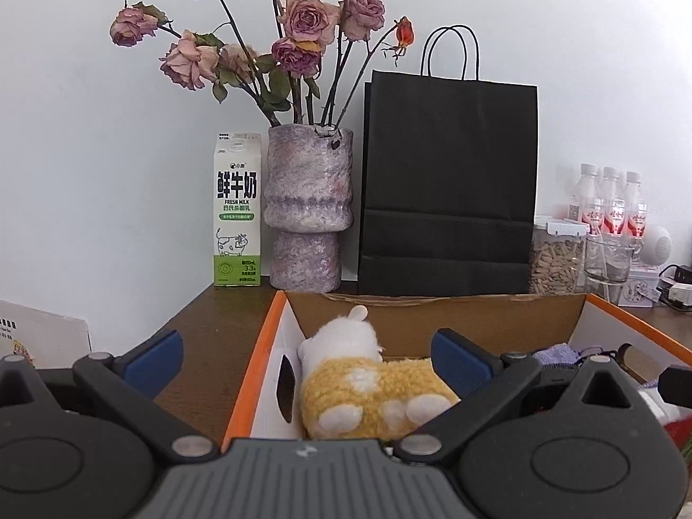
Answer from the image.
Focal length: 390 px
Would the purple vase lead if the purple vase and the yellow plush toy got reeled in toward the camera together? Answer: No
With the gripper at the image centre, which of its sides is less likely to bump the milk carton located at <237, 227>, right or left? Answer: Right
